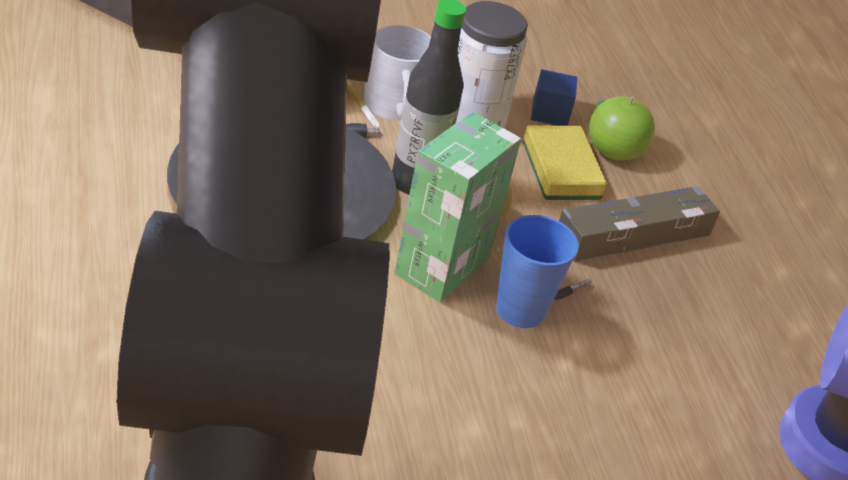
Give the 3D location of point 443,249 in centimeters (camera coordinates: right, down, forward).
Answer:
(1.9, 0.9, 121.7)

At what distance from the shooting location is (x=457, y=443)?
112.6 cm

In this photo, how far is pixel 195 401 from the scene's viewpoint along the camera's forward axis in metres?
0.565

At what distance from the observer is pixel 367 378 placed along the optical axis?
0.563 m

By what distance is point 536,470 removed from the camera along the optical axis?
1.118 m

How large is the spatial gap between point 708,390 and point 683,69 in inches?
23.31

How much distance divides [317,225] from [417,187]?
24.14 inches

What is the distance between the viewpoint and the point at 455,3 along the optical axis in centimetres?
125.6

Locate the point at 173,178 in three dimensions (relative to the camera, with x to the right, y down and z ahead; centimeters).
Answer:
(-26.9, -6.6, 131.2)

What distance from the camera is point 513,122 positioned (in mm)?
1517

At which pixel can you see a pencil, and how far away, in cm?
[362, 105], 148.1 cm

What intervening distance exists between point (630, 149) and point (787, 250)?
0.216 meters

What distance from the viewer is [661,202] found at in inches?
54.36

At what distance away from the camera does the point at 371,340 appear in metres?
0.562

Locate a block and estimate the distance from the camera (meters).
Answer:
[554, 98], 1.501 meters

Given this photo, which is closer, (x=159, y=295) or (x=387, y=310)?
(x=159, y=295)

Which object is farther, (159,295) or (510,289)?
(510,289)

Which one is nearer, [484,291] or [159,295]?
[159,295]

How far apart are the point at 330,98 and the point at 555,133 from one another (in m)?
0.896
